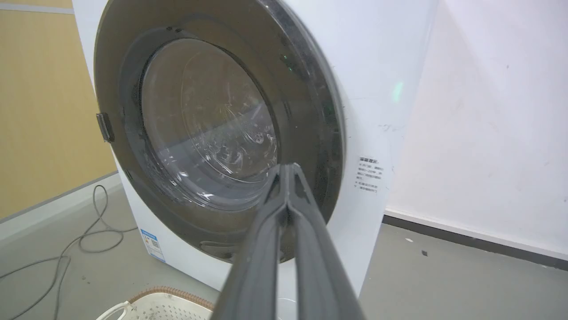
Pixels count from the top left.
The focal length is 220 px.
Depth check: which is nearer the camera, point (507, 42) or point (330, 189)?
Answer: Point (330, 189).
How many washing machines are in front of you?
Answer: Just one.
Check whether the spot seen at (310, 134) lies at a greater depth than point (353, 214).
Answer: No.
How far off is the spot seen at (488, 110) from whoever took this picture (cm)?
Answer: 59.8cm.
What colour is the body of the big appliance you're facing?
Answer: White.
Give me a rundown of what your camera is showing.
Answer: A front-loading washing machine with a round, dark-rimmed door stands on a grey floor, and the gripper points toward it. A light-coloured basket is partly visible at the bottom, and a thin cable lies on the floor to the left. Behind the machine are a pale wall on the right and a yellowish surface on the left.
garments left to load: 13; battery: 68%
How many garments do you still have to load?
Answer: I still have 13 garments to load.
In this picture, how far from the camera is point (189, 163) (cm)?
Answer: 47.7cm.
